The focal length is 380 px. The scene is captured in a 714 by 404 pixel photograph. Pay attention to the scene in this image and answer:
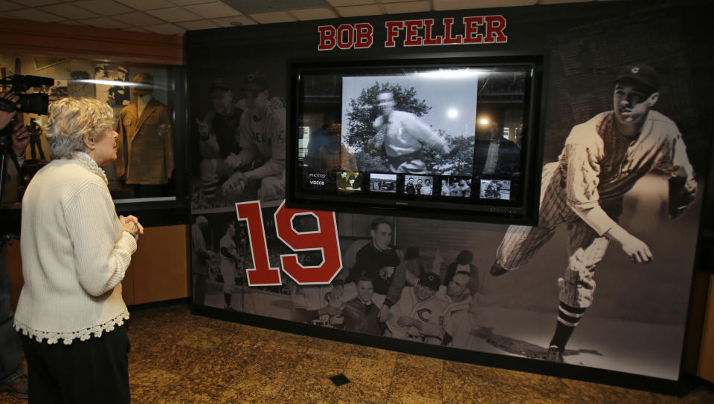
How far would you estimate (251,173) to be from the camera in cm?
332

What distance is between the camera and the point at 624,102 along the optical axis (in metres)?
2.45

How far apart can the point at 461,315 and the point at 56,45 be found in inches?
159

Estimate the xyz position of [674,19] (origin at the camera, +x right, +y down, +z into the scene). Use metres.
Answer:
(1.96, -1.13, 2.33)

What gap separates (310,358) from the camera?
2.95 m

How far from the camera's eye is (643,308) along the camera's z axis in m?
2.54

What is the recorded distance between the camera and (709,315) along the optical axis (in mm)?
2531

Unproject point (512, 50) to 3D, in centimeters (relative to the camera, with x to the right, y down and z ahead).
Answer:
(107, -104, 259)

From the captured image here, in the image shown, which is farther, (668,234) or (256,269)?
(256,269)

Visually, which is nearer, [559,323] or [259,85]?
[559,323]

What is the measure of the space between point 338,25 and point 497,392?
293cm

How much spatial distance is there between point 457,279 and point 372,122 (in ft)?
4.50

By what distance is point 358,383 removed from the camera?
2.64m

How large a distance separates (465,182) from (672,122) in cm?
130

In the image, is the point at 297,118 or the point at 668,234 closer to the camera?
the point at 668,234

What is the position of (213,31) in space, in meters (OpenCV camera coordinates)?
(-1.27, -1.50, 3.32)

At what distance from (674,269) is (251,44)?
354 centimetres

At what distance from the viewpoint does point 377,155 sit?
294 centimetres

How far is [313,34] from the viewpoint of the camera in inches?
119

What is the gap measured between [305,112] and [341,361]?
2.01 meters

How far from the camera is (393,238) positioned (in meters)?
2.99
